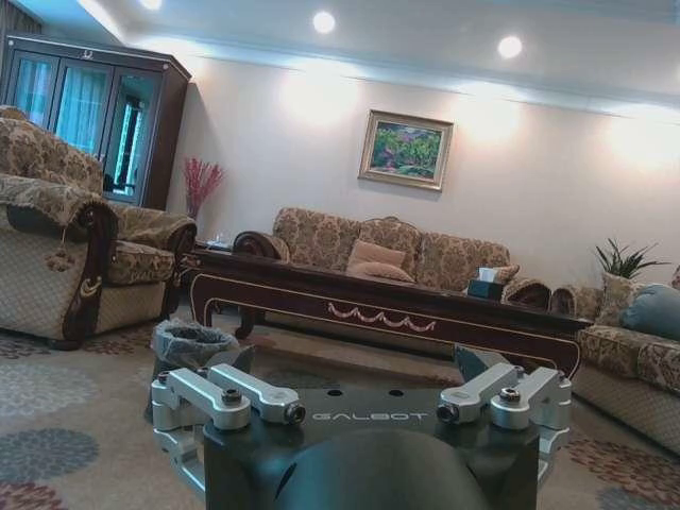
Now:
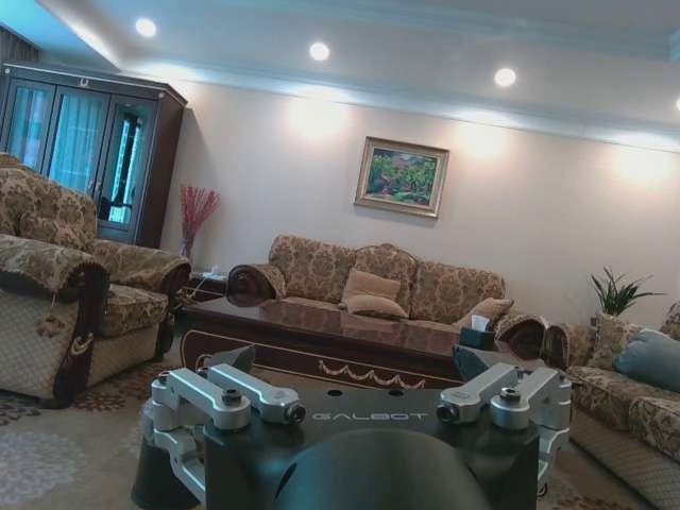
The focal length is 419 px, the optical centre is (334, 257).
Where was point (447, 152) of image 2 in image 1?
[452, 125]
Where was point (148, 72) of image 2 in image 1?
[151, 47]
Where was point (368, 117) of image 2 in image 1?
[371, 90]
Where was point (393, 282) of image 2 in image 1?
[398, 252]
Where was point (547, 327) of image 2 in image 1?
[553, 291]
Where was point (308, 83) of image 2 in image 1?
[312, 57]
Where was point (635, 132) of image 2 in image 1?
[640, 104]
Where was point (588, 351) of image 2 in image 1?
[594, 310]
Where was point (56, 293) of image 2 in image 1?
[67, 228]
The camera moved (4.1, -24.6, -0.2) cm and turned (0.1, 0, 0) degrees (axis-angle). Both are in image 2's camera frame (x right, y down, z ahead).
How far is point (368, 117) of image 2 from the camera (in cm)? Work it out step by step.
In image 1: (371, 90)
Lens distortion: small
With the camera's turn undone = (371, 90) rotated by (-0.1, 0, 0) degrees = (371, 91)
Disparity in y = 91 − 117 = -26 px
Pixels from centre = 91 − 257 = -166 px
Depth = (focal length × move down − pixels from centre × move ahead) ÷ disparity = (419 × (-24.6) − (-166) × (-0.2)) ÷ (-26) = (-10307.4 − 33.2) ÷ (-26) = -10340.6 ÷ (-26) = 397.7 cm
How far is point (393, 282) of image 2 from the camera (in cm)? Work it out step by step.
In image 1: (398, 252)
Lens distortion: small
With the camera's turn undone = (398, 252) rotated by (-0.1, 0, 0) degrees = (398, 253)
Disparity in y = 253 − 282 = -29 px
Pixels from centre = 253 − 257 = -4 px
Depth = (focal length × move down − pixels from centre × move ahead) ÷ disparity = (419 × (-24.6) − (-4) × (-0.2)) ÷ (-29) = (-10307.4 − 0.8) ÷ (-29) = -10308.2 ÷ (-29) = 355.5 cm
